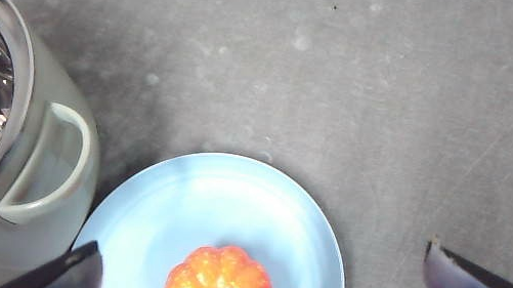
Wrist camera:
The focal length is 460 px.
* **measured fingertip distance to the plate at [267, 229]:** 23.6cm
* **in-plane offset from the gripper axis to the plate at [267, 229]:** right: 0.3cm and down: 10.9cm
